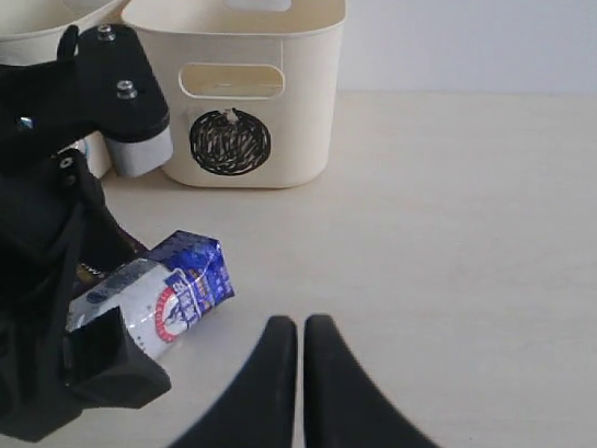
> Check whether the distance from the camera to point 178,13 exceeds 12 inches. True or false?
true
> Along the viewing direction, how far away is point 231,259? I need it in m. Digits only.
0.409
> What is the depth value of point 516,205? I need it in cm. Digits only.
46.6
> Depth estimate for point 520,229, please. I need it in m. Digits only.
0.440
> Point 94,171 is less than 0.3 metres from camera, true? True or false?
false
